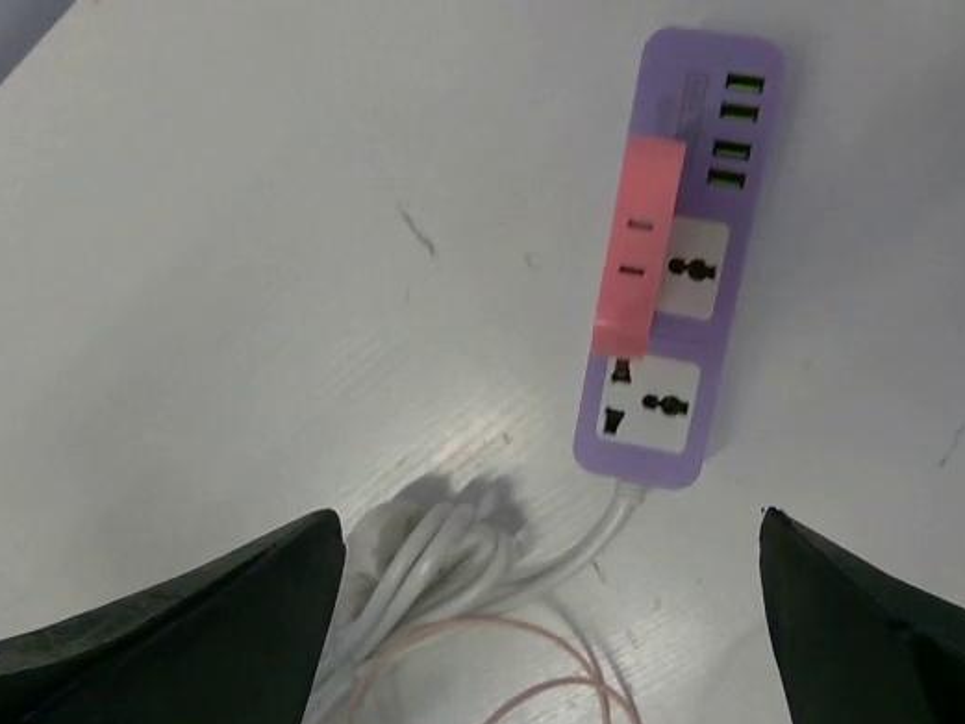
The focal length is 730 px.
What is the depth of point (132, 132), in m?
0.309
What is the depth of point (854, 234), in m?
0.275
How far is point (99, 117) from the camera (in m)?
0.310
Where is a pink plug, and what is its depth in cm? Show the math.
Pixel: (636, 250)
Opposite edges: (618, 354), (658, 138)
Span in pixels = √((658 - 618)² + (354 - 138)²) = 220 px
Physical span ≈ 6.7 cm
Distance from the camera = focal length · physical span / span in pixels = 730 · 6.7 / 220 = 22.2 cm
